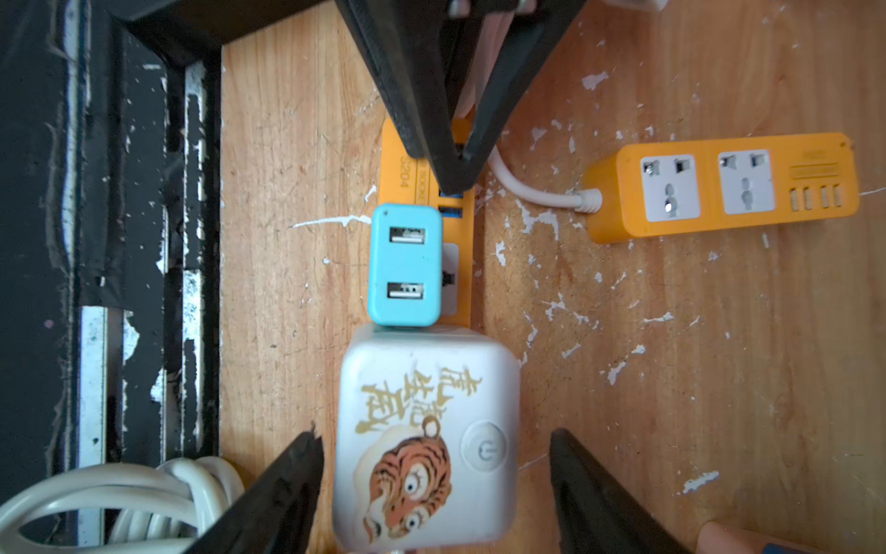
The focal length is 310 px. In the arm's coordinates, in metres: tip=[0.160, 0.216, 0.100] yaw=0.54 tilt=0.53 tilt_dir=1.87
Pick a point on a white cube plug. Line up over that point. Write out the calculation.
White cube plug: at (427, 431)
Going straight down, the gripper lands at: (436, 448)
Error right in the image ≈ -0.004 m
Error up in the image ≈ 0.008 m
Image right, in the arm's axes = (cos(yaw), sin(yaw)) = (cos(0.54), sin(0.54)) = (0.858, 0.514)
Image up, in the arm's axes = (-sin(yaw), cos(yaw)) = (-0.514, 0.858)
Move = error right · image right + error up · image up = -0.004 · (0.858, 0.514) + 0.008 · (-0.514, 0.858) = (-0.008, 0.005) m
New position = tip + move = (0.160, 0.216) + (-0.008, 0.005) = (0.152, 0.221) m
Distance to move = √((-0.008)² + 0.005²) = 0.009 m
Already lined up (within 0.02 m)? 0.009 < 0.02, so yes
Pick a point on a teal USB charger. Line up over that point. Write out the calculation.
Teal USB charger: at (406, 264)
Going straight down, the gripper lands at: (436, 448)
Error right in the image ≈ -0.010 m
Error up in the image ≈ 0.054 m
Image right, in the arm's axes = (cos(yaw), sin(yaw)) = (cos(0.54), sin(0.54)) = (0.858, 0.514)
Image up, in the arm's axes = (-sin(yaw), cos(yaw)) = (-0.514, 0.858)
Move = error right · image right + error up · image up = -0.010 · (0.858, 0.514) + 0.054 · (-0.514, 0.858) = (-0.036, 0.041) m
New position = tip + move = (0.160, 0.216) + (-0.036, 0.041) = (0.124, 0.257) m
Distance to move = √((-0.036)² + 0.041²) = 0.055 m
Already lined up (within 0.02 m)? 0.055 ≥ 0.02, so no
